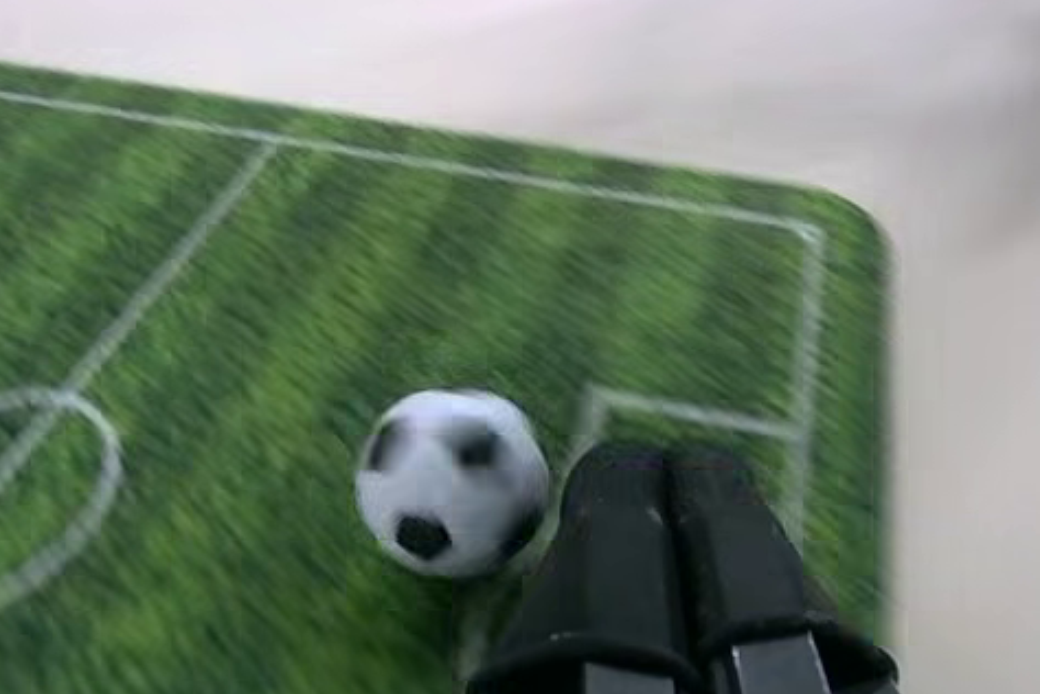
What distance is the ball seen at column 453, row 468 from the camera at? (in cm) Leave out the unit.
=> 9.6
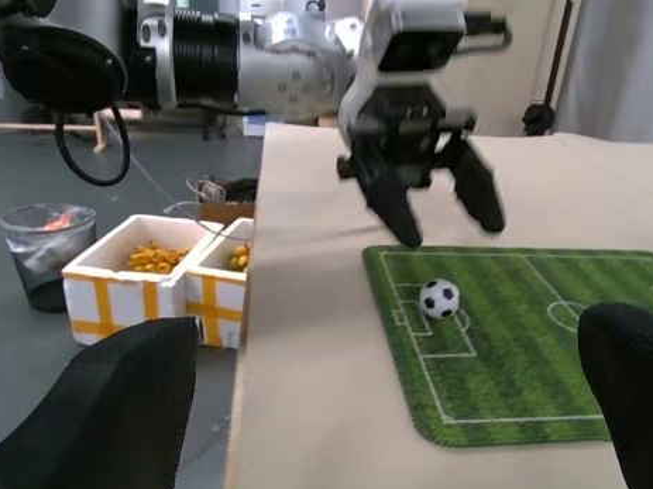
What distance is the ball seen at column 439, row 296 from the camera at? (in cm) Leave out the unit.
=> 31.4
